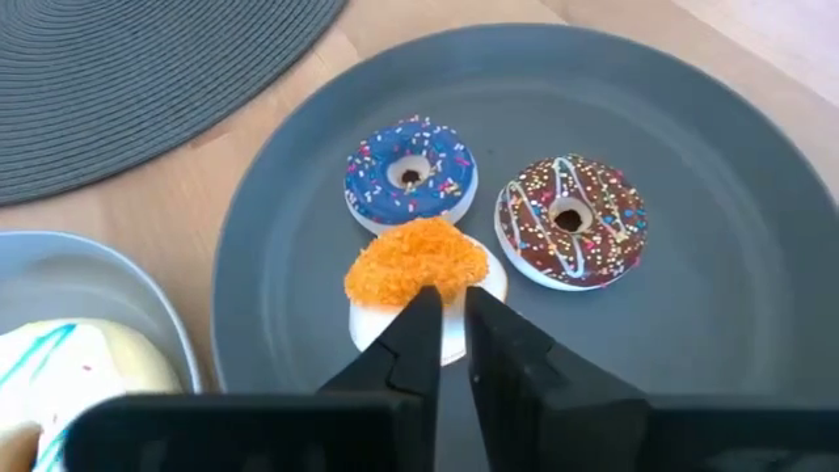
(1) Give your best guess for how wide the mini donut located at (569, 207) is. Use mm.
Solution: roughly 46 mm
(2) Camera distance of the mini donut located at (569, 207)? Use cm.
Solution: Somewhere near 14.1 cm.
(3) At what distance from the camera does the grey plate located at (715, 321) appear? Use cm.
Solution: Roughly 13.2 cm from the viewpoint.
